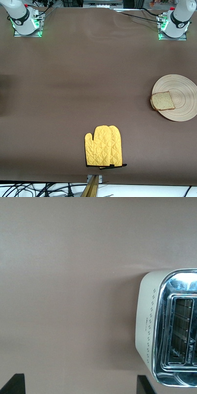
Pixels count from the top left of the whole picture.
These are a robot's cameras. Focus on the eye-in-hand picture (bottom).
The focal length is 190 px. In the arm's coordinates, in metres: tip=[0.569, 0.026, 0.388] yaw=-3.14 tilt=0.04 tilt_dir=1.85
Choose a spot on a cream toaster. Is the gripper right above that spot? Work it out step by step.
Cream toaster: at (192, 326)
Spot straight below the gripper: (88, 310)
Offset right in the picture ≈ 0.208 m
Offset up in the picture ≈ -0.008 m
Picture right, in the arm's axes = (cos(yaw), sin(yaw)) = (cos(-3.14), sin(-3.14)) = (-1.000, -0.002)
Picture up, in the arm's axes = (-sin(yaw), cos(yaw)) = (0.002, -1.000)
Move = offset right × picture right + offset up × picture up = 0.208 × (-1.000, -0.002) + (-0.008) × (0.002, -1.000) = (-0.208, 0.008) m
New position = tip + move = (0.569, 0.026) + (-0.208, 0.008) = (0.361, 0.034) m
Distance to move = √((-0.208)² + 0.008²) = 0.208 m
Lined up (within 0.02 m)? 0.208 ≥ 0.02, so no
